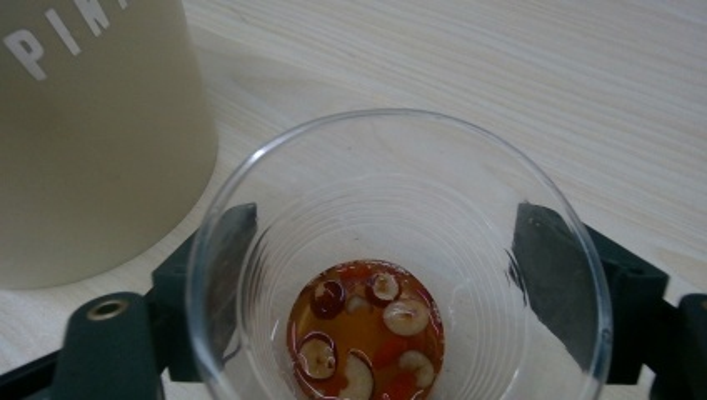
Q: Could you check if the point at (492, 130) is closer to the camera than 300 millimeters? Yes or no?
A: yes
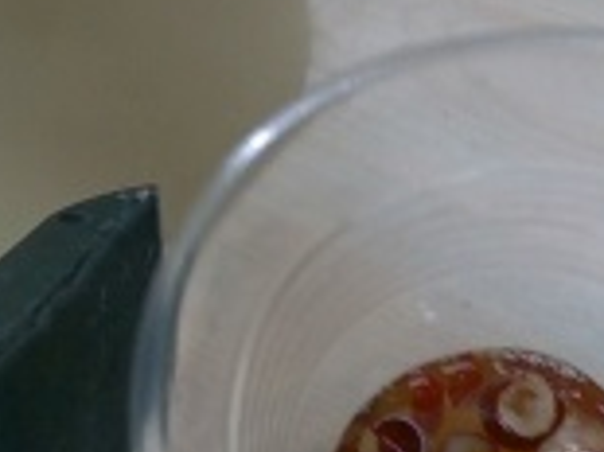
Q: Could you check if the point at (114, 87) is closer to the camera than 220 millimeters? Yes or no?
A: yes
